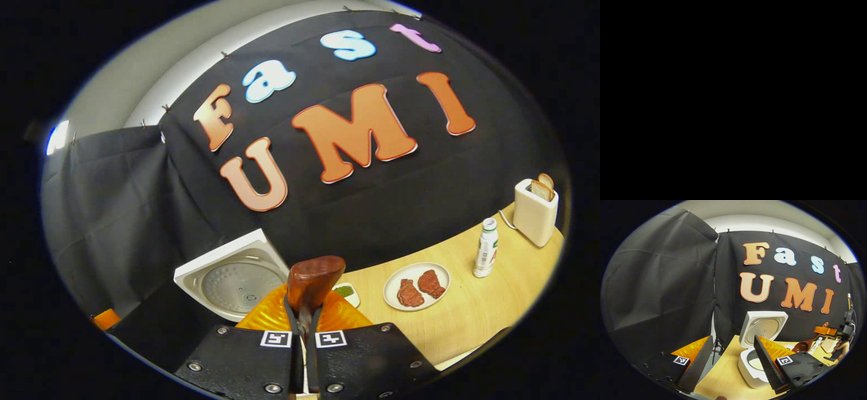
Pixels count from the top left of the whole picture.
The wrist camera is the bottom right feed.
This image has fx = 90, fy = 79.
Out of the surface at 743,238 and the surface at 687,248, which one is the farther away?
surface at 743,238

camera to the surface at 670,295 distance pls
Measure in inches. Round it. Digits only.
18

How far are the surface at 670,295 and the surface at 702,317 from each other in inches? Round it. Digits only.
17

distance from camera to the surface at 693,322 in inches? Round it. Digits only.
27

